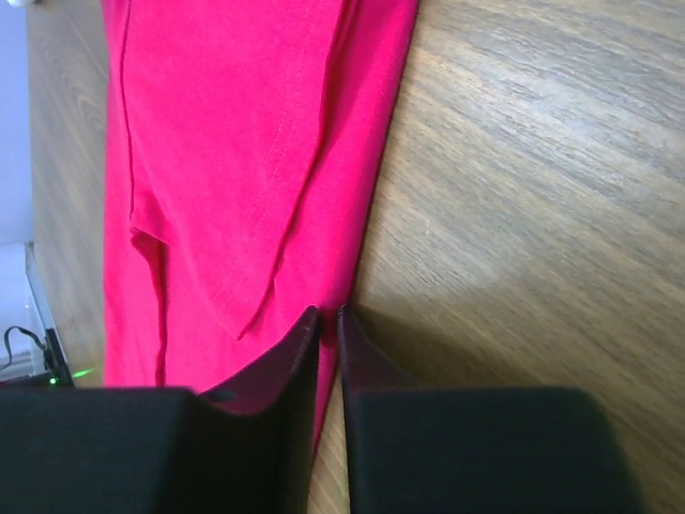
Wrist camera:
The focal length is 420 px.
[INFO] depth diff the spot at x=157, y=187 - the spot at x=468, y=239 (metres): 0.112
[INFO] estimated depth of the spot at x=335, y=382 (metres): 0.160
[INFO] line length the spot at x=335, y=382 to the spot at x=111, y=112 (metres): 0.252
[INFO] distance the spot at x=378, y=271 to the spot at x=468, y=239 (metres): 0.035
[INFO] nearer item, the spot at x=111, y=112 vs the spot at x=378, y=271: spot at x=378, y=271
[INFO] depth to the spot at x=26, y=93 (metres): 0.593
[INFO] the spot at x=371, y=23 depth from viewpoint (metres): 0.120
